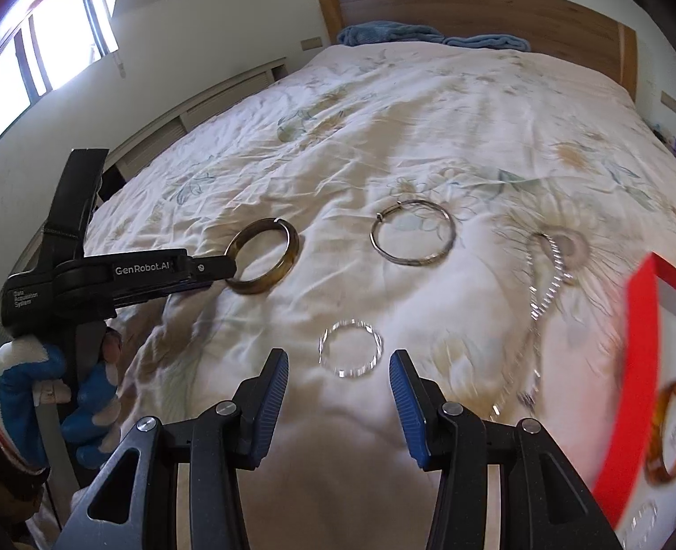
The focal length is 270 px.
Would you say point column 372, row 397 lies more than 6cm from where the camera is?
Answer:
yes
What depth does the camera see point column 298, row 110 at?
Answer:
46.2cm
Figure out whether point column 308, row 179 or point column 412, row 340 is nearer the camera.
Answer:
point column 412, row 340
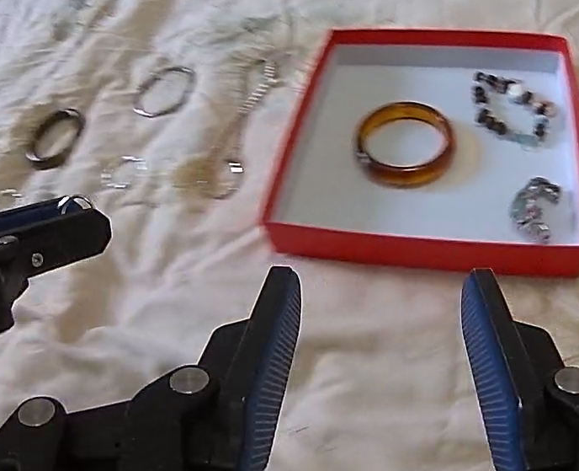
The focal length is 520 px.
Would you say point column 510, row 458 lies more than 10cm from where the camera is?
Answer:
no
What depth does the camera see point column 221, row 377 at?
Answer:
8.5cm
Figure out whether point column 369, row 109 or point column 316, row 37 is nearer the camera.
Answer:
point column 369, row 109
